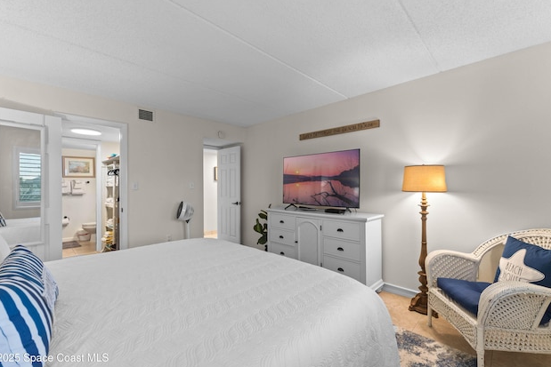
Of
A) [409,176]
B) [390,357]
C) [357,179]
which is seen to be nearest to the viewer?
[390,357]

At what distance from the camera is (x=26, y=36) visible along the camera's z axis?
1.86 meters

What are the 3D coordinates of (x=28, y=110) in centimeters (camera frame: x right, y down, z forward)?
(-276, -82, 266)

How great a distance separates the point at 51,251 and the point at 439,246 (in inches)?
169

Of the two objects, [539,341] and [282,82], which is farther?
[282,82]

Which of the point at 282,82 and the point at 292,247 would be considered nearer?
the point at 282,82

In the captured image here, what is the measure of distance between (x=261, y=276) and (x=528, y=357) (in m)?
2.02

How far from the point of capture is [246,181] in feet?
15.5

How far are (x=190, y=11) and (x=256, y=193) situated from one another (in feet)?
10.5

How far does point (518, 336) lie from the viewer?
5.03ft

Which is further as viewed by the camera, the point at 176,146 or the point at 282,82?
the point at 176,146

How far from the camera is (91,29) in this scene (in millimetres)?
1781

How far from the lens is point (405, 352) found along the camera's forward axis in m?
1.79

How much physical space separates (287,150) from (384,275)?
229cm

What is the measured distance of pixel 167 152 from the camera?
146 inches

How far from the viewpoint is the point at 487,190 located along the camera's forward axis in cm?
228

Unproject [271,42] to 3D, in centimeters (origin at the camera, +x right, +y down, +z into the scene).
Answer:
(-3, -115, 196)

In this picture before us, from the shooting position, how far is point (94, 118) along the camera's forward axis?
3074mm

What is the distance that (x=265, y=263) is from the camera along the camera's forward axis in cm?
175

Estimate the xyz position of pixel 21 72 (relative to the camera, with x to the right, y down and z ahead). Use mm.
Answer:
(-2591, -1134, 2428)

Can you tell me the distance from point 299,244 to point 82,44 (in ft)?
9.88

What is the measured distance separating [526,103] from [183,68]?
3126 mm

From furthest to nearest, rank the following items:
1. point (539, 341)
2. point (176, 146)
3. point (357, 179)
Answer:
point (176, 146), point (357, 179), point (539, 341)
